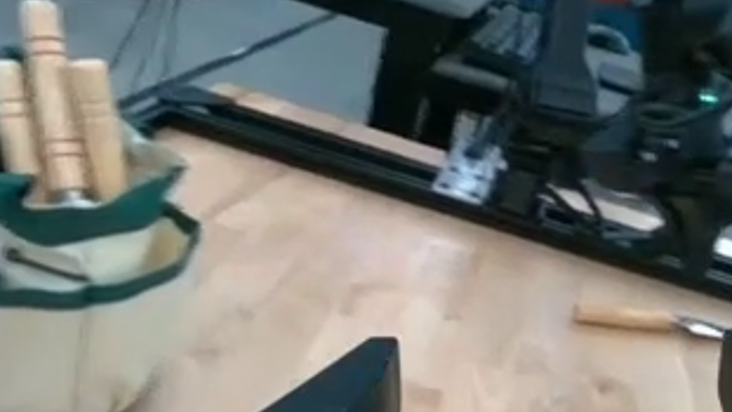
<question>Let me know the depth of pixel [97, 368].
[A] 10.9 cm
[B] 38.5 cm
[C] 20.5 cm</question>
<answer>[B]</answer>
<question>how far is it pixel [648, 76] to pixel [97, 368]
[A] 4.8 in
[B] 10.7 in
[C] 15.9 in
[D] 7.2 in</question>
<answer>[C]</answer>
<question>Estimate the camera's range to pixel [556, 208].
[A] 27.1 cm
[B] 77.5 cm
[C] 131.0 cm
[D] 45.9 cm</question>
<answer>[B]</answer>
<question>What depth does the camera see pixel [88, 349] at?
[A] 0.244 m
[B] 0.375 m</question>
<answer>[B]</answer>
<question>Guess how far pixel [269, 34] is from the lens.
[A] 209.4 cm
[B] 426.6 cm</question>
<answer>[B]</answer>
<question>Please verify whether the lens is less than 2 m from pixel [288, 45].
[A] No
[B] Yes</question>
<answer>[A]</answer>
